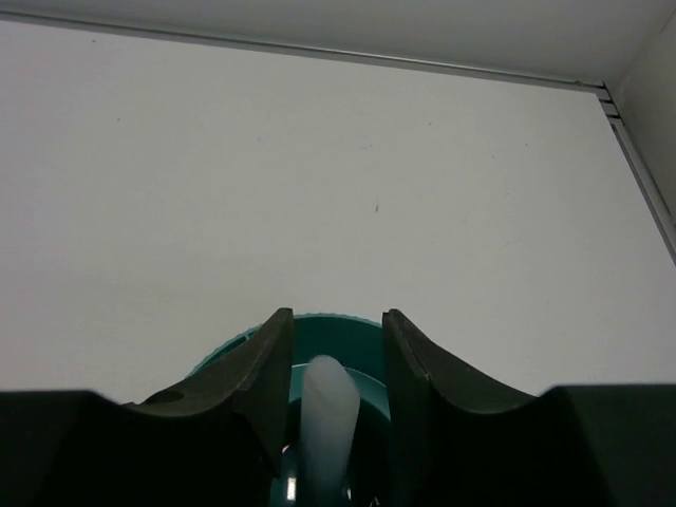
**Question:** Roughly how far is the surface at (201, 300) from the surface at (616, 338) in the actual scene? A rough figure will do.
**Answer:** About 317 millimetres.

**Question:** Work out which of the surface at (29, 123) and the surface at (127, 261) is closer to the camera.
**Answer:** The surface at (127, 261).

**Question:** What depth would a depth sensor at the camera report for the surface at (616, 338)? A rough figure will do.
**Answer:** About 320 millimetres.

**Question:** Tell me by how much the surface at (571, 110) is farther from the camera than the surface at (201, 300). A rough figure will do.
**Answer:** About 177 millimetres.

**Question:** Distance of the surface at (344, 270) from the lens? A rough figure will do.
**Answer:** About 327 millimetres.

**Question:** What's the depth to the surface at (603, 362)? A rough figure will do.
**Answer:** About 307 millimetres.

**Question:** Any idea how far the surface at (603, 362) is from the surface at (127, 261)? A rough figure will do.
**Answer:** About 365 millimetres.

